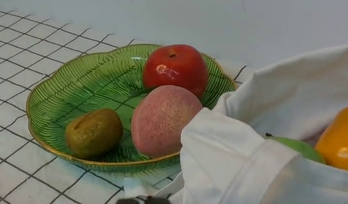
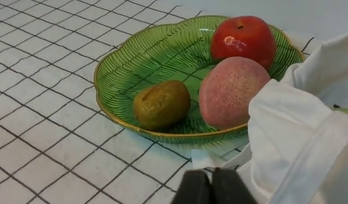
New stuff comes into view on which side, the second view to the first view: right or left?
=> right
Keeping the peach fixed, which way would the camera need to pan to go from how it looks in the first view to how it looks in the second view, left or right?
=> left
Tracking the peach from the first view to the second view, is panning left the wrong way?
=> yes
